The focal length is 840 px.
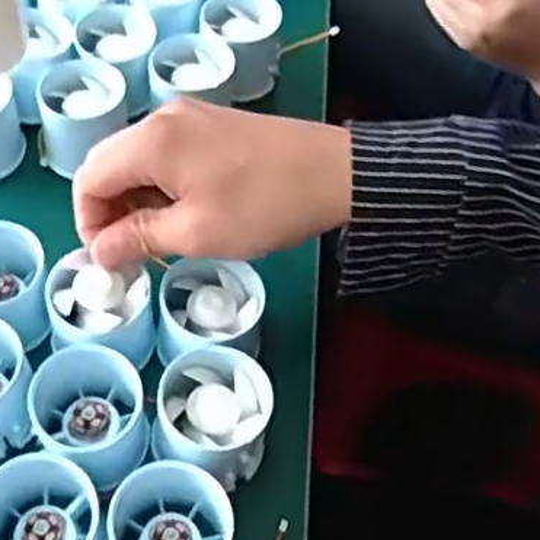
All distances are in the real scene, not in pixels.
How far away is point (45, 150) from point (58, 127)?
31 mm

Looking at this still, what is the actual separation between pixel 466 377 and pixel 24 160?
1.703 ft

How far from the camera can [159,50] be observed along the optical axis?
51.5 centimetres

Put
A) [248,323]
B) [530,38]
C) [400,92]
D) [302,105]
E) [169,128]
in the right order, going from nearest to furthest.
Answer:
1. [169,128]
2. [248,323]
3. [530,38]
4. [302,105]
5. [400,92]

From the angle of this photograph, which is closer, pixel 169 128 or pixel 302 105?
pixel 169 128

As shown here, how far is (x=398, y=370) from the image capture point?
84.7 centimetres

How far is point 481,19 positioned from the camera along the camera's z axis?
0.48 metres

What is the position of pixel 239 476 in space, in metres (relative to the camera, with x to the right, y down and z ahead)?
(-0.015, 0.100, 0.412)

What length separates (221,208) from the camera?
0.37m

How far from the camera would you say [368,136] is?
1.222ft

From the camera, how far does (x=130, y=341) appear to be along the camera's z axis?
17.13 inches

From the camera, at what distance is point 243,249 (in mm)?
374

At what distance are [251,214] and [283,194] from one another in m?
0.02

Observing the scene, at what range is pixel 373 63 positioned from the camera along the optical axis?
77.3 centimetres

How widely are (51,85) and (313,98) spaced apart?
0.625 ft

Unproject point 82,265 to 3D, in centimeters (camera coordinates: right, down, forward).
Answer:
(-9.3, -0.2, 40.7)

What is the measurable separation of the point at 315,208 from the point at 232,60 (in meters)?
0.18

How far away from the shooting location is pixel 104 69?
49.7 cm

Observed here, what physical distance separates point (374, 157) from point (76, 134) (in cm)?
19.8

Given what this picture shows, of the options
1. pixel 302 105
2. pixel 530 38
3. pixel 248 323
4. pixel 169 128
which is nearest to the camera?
pixel 169 128

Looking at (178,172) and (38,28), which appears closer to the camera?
(178,172)

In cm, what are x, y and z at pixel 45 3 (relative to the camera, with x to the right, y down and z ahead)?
(-14.4, -17.2, 51.9)
